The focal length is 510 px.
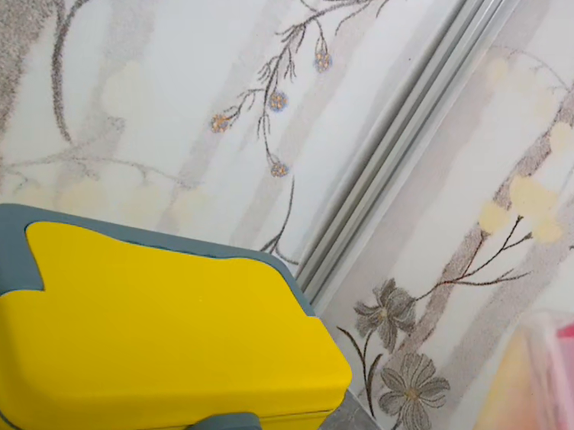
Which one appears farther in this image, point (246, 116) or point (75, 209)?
point (246, 116)

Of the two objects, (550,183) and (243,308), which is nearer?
(243,308)

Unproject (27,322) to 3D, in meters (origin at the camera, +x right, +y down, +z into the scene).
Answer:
(-0.118, 0.052, 0.298)

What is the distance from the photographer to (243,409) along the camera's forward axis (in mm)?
327

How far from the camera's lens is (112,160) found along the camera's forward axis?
1.699 feet

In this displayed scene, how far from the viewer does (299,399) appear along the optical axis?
0.350 metres

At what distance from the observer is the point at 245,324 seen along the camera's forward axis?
37.1cm

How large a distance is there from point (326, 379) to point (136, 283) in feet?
0.428

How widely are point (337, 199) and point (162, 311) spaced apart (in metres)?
0.401

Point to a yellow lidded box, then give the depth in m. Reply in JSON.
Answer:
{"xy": [111, 389], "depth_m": 0.283}

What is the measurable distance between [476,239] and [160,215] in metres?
0.342

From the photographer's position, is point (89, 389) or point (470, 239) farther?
point (470, 239)

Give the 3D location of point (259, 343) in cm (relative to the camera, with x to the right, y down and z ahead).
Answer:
(-1.6, 8.1, 36.0)

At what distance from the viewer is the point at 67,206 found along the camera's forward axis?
1.696 feet

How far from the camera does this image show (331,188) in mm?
697

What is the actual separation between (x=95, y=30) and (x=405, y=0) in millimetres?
307

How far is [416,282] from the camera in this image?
650 millimetres

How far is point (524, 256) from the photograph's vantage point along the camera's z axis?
555mm
